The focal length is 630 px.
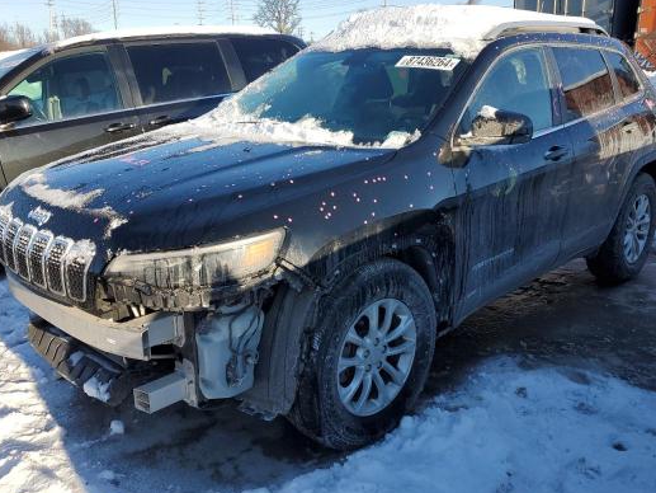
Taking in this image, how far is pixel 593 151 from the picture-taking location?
13.1 feet

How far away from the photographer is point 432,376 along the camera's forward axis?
351 centimetres

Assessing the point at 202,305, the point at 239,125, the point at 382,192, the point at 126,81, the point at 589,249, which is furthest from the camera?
the point at 126,81

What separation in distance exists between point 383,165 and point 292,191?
503 millimetres

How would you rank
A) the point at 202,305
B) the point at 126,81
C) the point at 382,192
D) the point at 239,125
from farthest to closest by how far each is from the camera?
1. the point at 126,81
2. the point at 239,125
3. the point at 382,192
4. the point at 202,305

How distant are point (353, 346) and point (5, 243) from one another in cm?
163

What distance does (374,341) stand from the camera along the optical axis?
2849mm

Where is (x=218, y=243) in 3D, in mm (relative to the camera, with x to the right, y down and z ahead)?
(-393, -11, 2265)

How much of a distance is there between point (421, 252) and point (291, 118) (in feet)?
3.74

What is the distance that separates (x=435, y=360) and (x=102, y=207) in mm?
2136

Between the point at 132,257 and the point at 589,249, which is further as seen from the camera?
the point at 589,249

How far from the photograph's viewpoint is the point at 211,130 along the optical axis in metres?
3.60

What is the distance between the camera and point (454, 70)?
3.29m

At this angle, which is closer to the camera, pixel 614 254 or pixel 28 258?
pixel 28 258

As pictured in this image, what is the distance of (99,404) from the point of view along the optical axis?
131 inches

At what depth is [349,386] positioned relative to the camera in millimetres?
2788

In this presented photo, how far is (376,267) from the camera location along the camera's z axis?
2.73 meters

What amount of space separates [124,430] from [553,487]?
200 centimetres

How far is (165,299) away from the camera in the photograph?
2.25 metres

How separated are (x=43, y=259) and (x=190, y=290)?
0.72 meters

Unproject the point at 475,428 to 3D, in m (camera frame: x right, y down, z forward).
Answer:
(0.70, 0.86, 2.97)

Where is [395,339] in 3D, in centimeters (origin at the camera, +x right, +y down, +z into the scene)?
(32, 44, 297)
